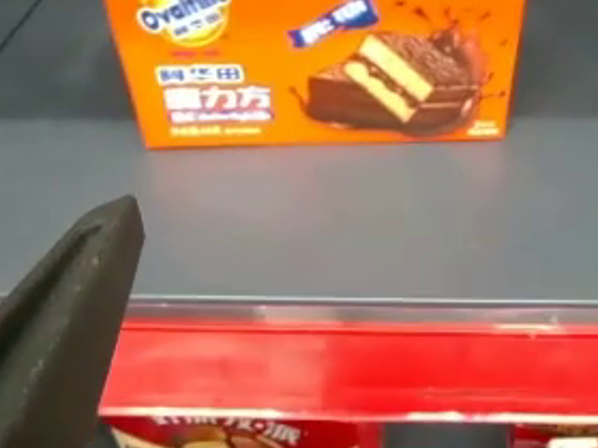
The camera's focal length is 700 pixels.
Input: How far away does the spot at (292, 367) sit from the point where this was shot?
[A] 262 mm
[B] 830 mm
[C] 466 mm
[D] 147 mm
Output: A
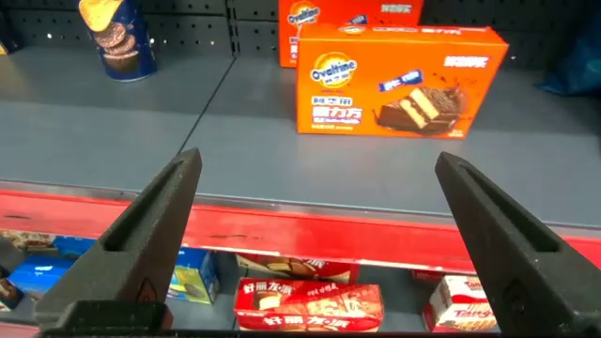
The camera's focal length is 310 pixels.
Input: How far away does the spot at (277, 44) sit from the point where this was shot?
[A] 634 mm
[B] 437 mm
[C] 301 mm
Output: B
